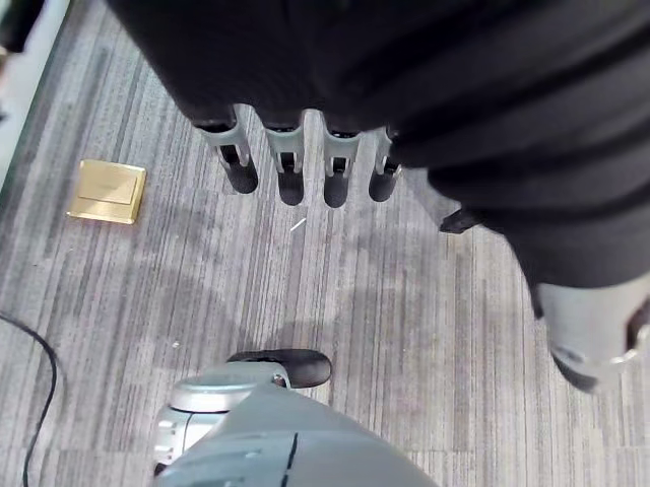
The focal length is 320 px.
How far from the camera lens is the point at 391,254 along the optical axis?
63.5 centimetres

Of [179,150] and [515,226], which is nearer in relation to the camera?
[515,226]

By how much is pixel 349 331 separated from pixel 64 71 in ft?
2.40

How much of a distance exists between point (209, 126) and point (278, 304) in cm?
48.7

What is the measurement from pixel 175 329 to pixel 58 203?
306 mm

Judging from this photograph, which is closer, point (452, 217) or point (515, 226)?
point (515, 226)

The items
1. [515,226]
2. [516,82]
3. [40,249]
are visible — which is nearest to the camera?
[516,82]

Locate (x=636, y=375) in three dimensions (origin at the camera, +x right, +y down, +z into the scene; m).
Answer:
(0.654, 0.247, 0.679)

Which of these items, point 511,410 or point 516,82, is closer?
point 516,82

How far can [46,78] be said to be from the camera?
59.4 cm

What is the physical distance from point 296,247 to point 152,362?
32.1 centimetres

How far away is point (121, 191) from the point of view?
0.58 meters

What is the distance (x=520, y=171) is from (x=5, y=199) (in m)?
0.79

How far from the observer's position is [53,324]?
54.3cm

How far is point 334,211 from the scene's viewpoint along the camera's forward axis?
628mm

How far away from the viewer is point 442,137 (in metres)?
0.07

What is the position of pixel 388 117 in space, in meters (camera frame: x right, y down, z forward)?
(0.012, -0.031, 0.069)

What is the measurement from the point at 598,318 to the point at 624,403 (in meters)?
0.84

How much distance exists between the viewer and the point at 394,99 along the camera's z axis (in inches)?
2.53

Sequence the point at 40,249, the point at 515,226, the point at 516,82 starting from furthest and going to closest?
the point at 40,249
the point at 515,226
the point at 516,82

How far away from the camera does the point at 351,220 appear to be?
24.87 inches

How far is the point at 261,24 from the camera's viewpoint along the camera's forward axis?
0.214 feet

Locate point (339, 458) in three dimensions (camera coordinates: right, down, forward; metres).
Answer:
(0.003, 0.085, 0.137)
